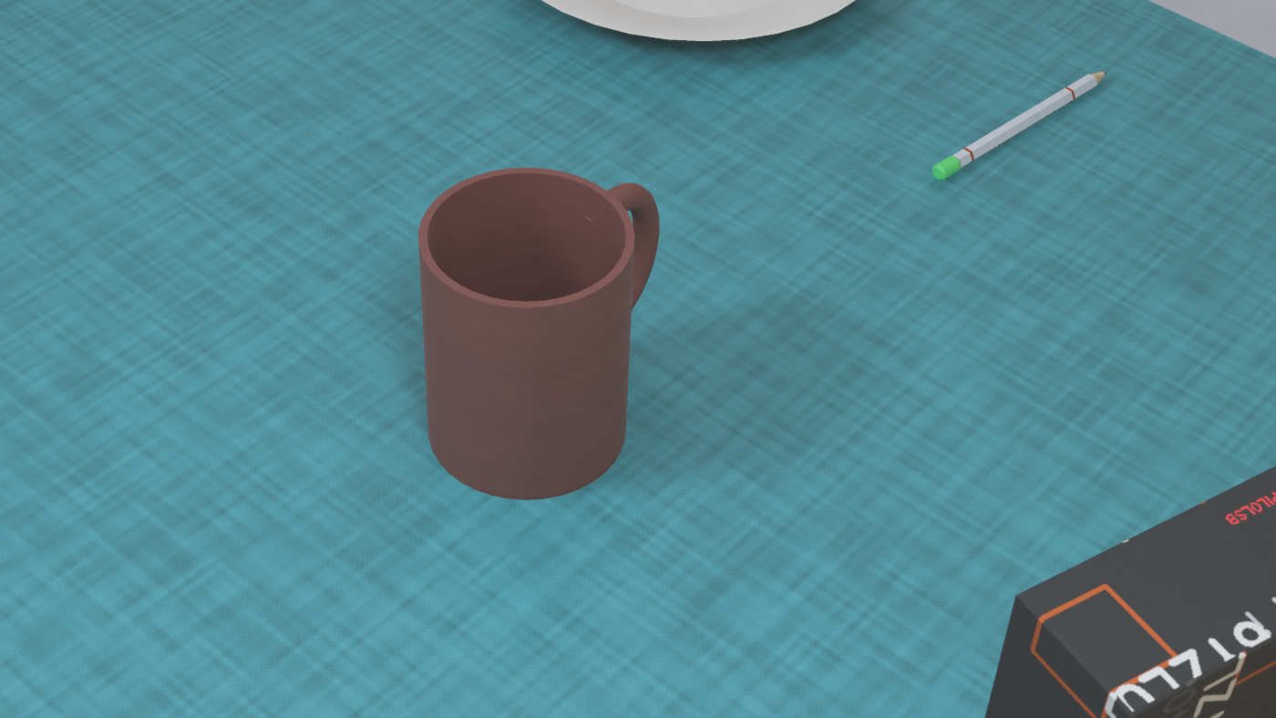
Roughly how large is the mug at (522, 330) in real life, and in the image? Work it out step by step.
Real span ≈ 11.7 cm
Opposite edges: (495, 495), (549, 169)
Span in pixels = √((549 − 495)² + (495 − 169)²) = 330 px
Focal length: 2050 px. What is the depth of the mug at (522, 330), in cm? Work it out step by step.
Depth = focal length × real span ÷ span in pixels = 2050 × 11.7 ÷ 330 = 72.7 cm
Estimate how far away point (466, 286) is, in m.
0.744
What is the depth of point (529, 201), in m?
0.729
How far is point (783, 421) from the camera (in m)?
0.766
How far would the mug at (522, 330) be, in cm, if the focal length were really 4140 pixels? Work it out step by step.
Depth = focal length × real span ÷ span in pixels = 4140 × 11.7 ÷ 330 = 146.8 cm
